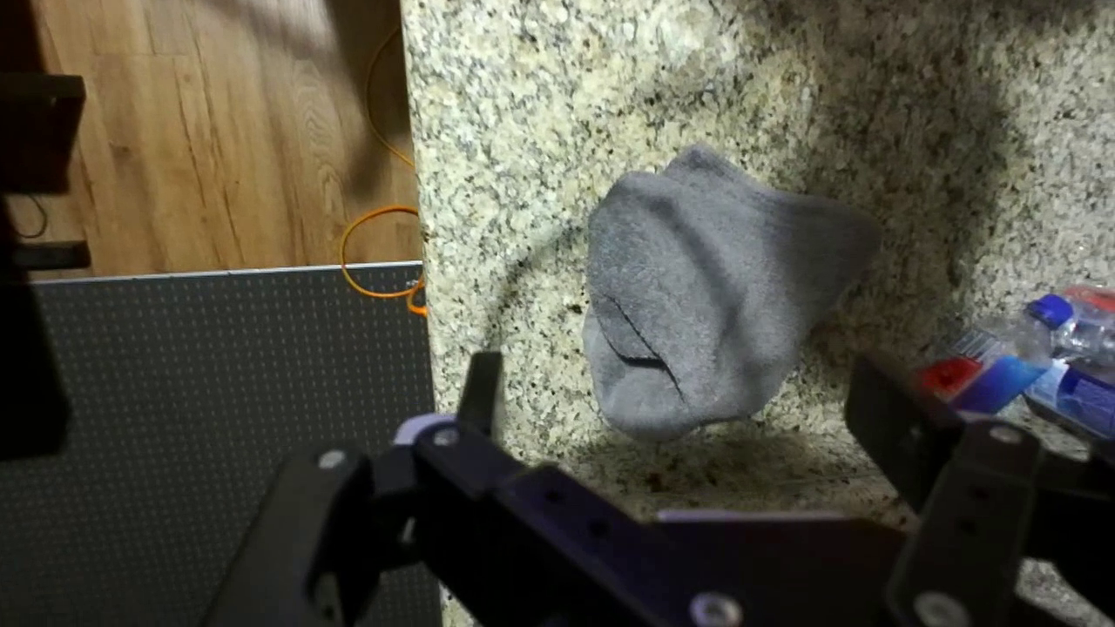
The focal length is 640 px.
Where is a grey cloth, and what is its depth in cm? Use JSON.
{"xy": [726, 258], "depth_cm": 46.1}
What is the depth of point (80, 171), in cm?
129.4
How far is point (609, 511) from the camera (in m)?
0.089
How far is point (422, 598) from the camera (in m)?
1.716
